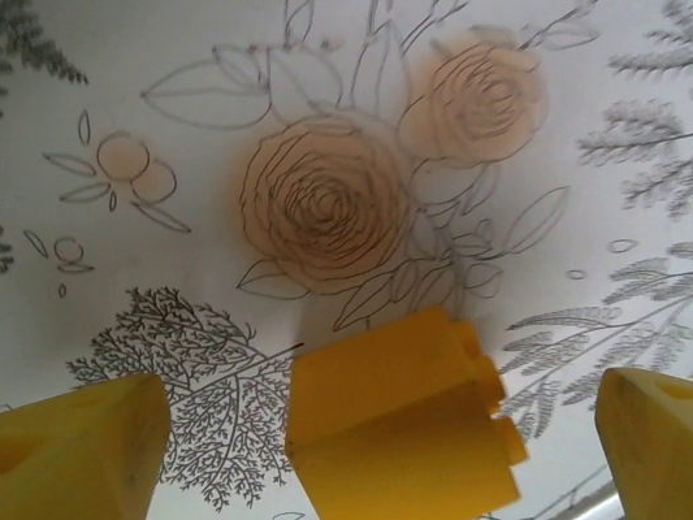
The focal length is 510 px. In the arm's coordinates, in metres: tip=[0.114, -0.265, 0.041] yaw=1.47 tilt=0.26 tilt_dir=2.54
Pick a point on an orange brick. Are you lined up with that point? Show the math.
Orange brick: at (401, 423)
Going straight down, the gripper lands at: (377, 373)
Error right in the image ≈ 0.004 m
Error up in the image ≈ -0.006 m
Image right, in the arm's axes = (cos(yaw), sin(yaw)) = (cos(1.47), sin(1.47)) = (0.101, 0.995)
Image up, in the arm's axes = (-sin(yaw), cos(yaw)) = (-0.995, 0.101)
Move = error right × image right + error up × image up = 0.004 × (0.101, 0.995) + (-0.006) × (-0.995, 0.101) = (0.006, 0.003) m
Goal = tip + move = (0.114, -0.265) + (0.006, 0.003) = (0.120, -0.262) m
Distance to move = √(0.006² + 0.003²) = 0.007 m
Lined up (within 0.02 m)? 0.007 < 0.02, so yes
